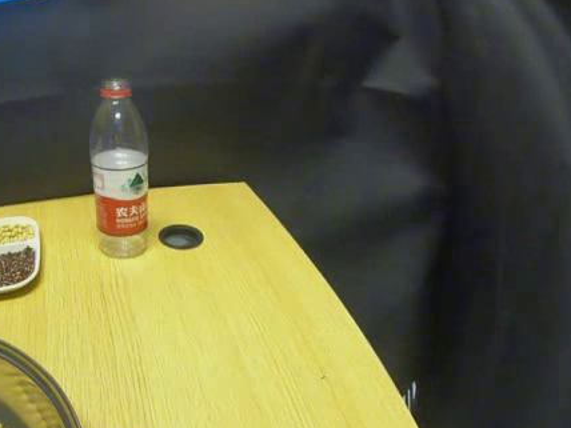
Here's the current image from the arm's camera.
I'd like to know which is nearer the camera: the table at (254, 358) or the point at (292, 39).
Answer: The table at (254, 358) is closer to the camera.
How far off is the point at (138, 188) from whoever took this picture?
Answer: 17.6in or so.
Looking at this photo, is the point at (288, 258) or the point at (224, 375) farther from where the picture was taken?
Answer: The point at (288, 258), I'd say.
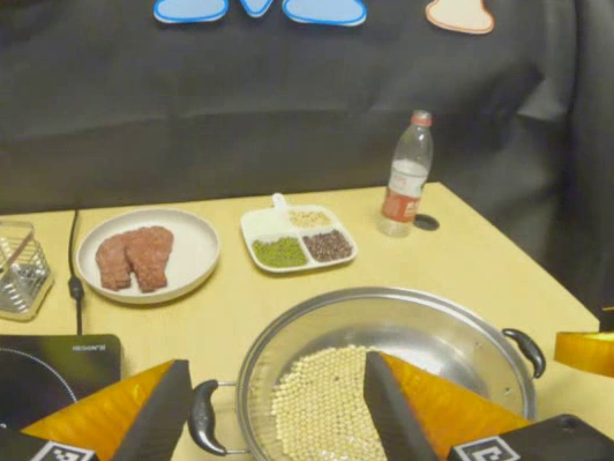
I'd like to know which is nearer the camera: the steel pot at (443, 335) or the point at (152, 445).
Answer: The point at (152, 445) is closer to the camera.
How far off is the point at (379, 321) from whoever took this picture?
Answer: 16.4in or so.
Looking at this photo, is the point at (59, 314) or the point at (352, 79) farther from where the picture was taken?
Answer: The point at (352, 79), I'd say.
